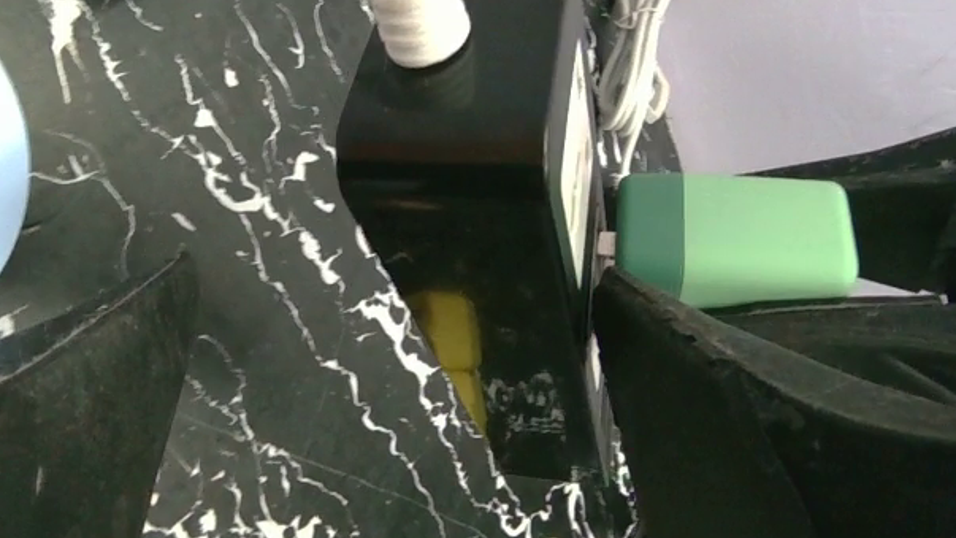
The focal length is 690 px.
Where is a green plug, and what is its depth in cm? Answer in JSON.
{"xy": [731, 240], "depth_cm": 13.9}
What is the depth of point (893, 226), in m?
0.16
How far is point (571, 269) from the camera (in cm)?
11.3
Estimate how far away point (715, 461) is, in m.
0.09
